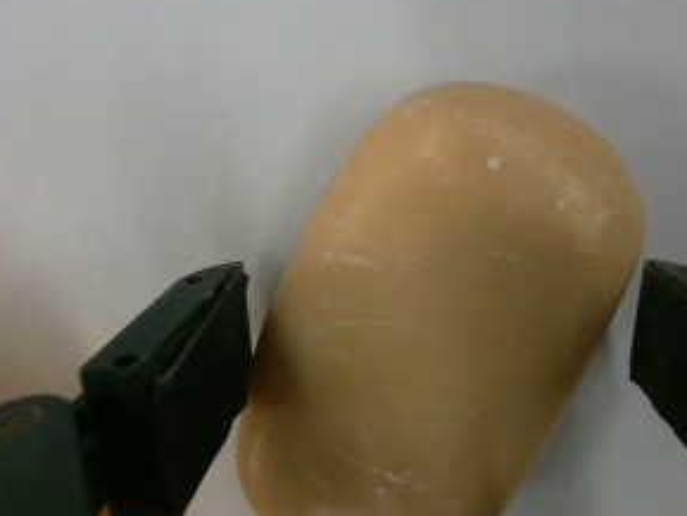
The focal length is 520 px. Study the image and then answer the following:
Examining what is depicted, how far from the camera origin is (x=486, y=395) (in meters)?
0.08

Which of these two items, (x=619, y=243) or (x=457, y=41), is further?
(x=457, y=41)

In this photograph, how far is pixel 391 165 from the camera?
7.8cm

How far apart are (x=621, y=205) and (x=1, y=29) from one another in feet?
0.40

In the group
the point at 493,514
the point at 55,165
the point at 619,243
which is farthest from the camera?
the point at 55,165

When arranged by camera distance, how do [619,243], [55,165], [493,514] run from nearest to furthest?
1. [619,243]
2. [493,514]
3. [55,165]

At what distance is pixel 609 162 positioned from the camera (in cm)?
7.3

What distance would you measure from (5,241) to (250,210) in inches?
2.09

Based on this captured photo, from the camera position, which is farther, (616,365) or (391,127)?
(616,365)

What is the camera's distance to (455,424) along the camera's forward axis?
0.266ft

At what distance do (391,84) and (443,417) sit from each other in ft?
0.21

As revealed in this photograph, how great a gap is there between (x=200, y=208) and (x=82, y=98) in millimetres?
32

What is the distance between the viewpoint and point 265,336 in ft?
0.29

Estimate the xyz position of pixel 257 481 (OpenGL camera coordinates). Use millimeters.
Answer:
(-15, -40, -94)

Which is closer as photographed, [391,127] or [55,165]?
[391,127]

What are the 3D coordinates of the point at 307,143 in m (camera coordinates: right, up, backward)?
(-0.007, 0.023, -0.107)

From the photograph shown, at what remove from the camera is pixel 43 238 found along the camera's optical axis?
4.61 inches

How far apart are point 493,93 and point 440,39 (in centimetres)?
3.1

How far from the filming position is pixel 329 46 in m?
0.10

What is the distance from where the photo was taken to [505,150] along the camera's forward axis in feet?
0.24

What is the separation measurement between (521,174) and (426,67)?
4.0cm

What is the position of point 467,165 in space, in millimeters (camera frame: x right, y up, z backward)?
(18, 14, -74)

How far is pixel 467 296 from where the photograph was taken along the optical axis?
77 millimetres
